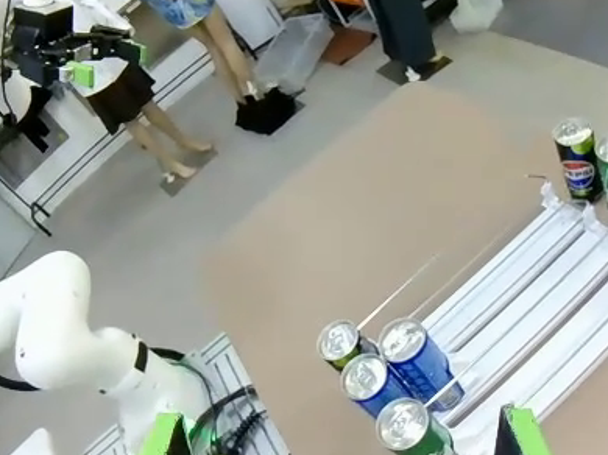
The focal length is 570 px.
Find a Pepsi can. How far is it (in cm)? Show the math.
Position in the image: (371, 384)
Edge pixels: (352, 400), (389, 371)
Size in pixels = sqrt((389 - 352)^2 + (400 - 371)^2) = 47 px
Actual size ≈ 4.7 cm
Distance from the camera = focal length * actual size / size in pixels = 570 * 4.7 / 47 = 57.0 cm
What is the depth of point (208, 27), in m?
2.780
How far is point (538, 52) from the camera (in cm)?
244.3
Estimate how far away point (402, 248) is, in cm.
84.3
